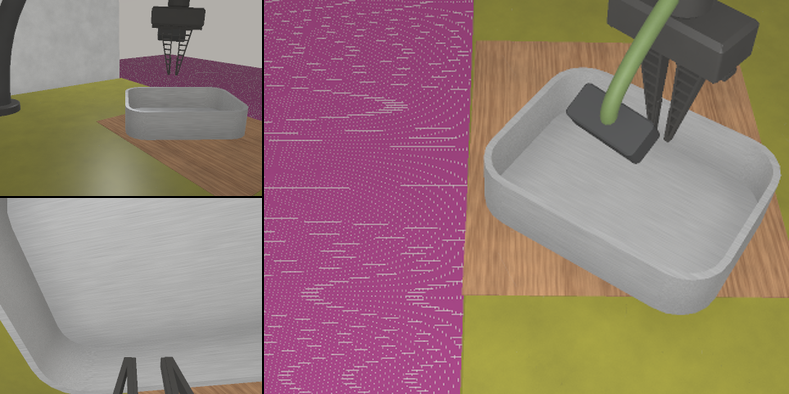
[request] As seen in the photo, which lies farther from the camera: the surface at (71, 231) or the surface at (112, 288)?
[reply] the surface at (112, 288)
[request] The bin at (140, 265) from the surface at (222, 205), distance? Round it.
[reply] about 0.08 meters
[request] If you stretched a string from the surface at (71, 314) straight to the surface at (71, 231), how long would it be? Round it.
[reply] about 0.09 meters
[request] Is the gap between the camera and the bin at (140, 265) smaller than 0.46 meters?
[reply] yes
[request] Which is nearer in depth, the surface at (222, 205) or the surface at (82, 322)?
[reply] the surface at (222, 205)
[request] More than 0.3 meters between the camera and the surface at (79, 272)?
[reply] no
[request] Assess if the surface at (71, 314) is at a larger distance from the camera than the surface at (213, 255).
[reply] yes
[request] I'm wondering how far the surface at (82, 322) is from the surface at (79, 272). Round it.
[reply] about 0.06 meters
